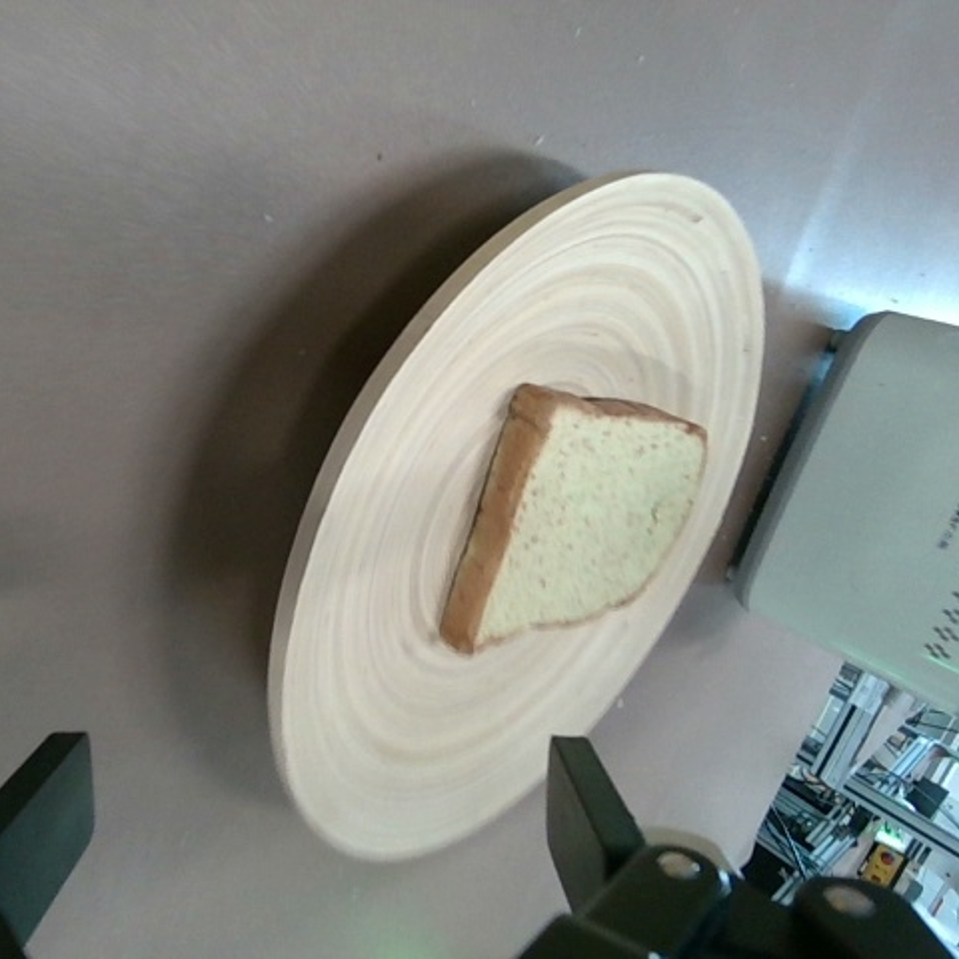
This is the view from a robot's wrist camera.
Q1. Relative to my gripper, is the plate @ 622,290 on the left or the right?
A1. right

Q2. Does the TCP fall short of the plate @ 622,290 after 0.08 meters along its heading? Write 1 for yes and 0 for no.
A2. 1

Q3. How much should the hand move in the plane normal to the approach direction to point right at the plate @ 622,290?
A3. right by 0.109 meters, up by 0.127 meters

